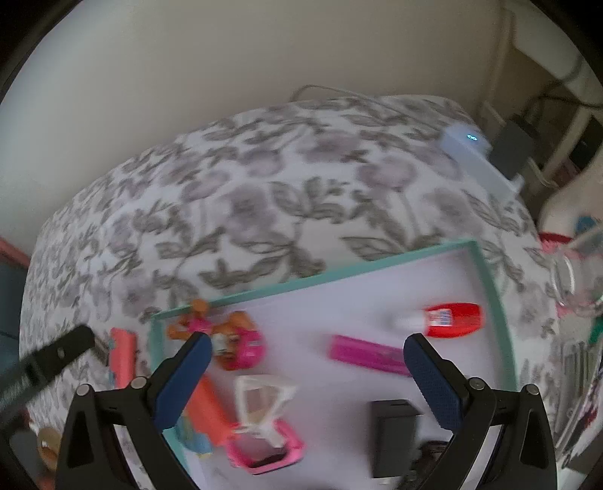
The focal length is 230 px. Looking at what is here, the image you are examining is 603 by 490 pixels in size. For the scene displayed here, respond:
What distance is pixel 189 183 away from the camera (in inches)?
10.44

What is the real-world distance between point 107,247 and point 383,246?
373 mm

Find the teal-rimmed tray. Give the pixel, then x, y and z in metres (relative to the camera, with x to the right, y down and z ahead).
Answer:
(494, 302), at (0.154, 0.030, 0.141)

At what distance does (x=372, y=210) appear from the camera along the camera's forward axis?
0.691ft

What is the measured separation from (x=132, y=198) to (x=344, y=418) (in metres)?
0.403

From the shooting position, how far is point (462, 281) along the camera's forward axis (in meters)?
0.171

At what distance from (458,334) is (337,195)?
0.550 ft

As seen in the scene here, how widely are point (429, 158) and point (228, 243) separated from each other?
0.247m

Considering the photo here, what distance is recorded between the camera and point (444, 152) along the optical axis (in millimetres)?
227

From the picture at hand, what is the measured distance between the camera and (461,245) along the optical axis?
0.527 ft

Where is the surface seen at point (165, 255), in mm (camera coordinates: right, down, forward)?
(-160, -11, 231)

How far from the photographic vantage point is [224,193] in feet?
0.799

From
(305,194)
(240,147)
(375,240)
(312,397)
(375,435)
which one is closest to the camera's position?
(375,435)

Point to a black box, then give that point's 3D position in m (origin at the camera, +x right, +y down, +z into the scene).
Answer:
[394, 430], at (0.054, 0.100, 0.108)

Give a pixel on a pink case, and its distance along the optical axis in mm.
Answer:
[268, 449], 145 mm

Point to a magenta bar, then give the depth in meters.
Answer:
[366, 354], 0.157 meters

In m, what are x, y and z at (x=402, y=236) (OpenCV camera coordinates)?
(0.089, -0.027, 0.198)

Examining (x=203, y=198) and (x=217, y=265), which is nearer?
(x=217, y=265)

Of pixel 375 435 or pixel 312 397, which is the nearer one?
pixel 375 435

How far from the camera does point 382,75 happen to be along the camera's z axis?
0.904 feet

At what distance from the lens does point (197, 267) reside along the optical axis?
211 millimetres
